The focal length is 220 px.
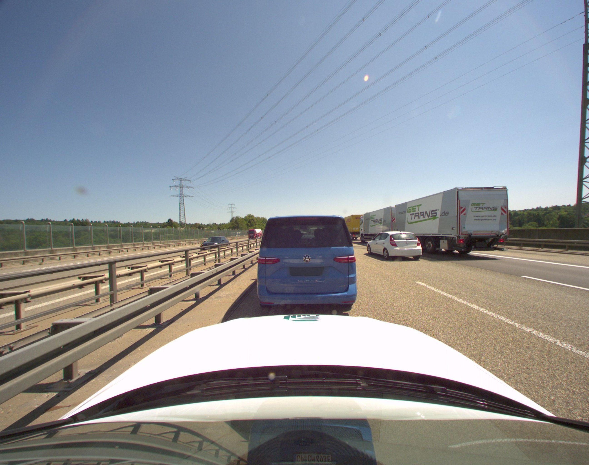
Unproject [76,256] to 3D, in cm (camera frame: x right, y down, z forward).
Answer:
(-2326, 266, 2313)

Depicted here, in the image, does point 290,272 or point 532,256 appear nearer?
point 290,272

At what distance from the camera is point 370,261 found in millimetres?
10728

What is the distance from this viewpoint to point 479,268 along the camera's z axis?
8484 mm

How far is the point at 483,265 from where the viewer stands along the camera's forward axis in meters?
9.14

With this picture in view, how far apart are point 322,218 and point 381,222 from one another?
19552mm

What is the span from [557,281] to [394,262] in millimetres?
5052

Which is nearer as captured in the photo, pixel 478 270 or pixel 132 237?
pixel 478 270

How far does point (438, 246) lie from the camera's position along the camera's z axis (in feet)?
43.9

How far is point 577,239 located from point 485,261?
9.02 metres

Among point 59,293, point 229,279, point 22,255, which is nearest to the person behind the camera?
point 59,293

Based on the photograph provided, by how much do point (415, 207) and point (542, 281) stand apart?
958 cm

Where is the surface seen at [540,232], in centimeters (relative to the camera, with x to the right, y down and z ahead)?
(1706, 12, 1556)

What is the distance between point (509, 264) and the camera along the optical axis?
9287 mm

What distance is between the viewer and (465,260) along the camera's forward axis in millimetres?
10683

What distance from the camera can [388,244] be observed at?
37.3 feet

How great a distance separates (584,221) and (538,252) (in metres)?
28.5

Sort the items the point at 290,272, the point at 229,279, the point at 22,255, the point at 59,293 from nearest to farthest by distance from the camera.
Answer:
the point at 290,272, the point at 59,293, the point at 229,279, the point at 22,255

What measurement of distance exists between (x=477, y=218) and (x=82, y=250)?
34872 mm

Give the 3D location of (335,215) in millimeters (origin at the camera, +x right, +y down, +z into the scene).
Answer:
(729, -311, 4380)

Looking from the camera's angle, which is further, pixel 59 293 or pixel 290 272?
pixel 59 293

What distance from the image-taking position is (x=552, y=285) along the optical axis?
5.74 meters

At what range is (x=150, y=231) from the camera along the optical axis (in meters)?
35.0
